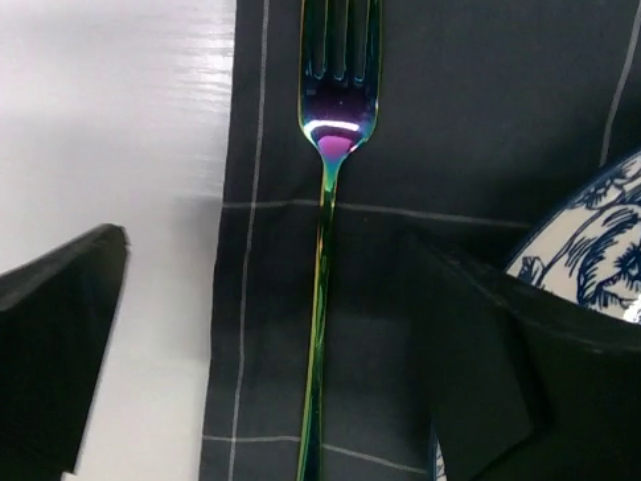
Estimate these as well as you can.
<question>Does the extended centerline of the gripper come within 2.1 centimetres of the fork at pixel (337, 95)?</question>
<answer>No.</answer>
<question>How far do I shift left or right to line up with the plate at pixel (616, 251)?</question>
<answer>Right by 8.8 centimetres.</answer>
<question>How far does the arm still need to advance before the fingertips are even with the fork at pixel (337, 95)?</question>
<answer>2.2 centimetres.</answer>
